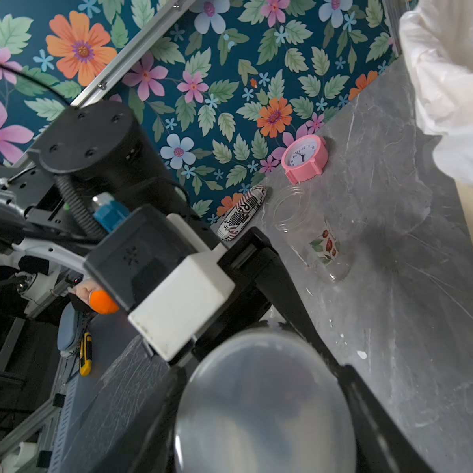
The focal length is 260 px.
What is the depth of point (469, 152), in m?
0.116
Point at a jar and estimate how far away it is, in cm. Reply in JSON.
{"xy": [302, 224], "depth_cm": 35.6}
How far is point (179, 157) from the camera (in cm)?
69.3
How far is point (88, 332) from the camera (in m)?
0.806
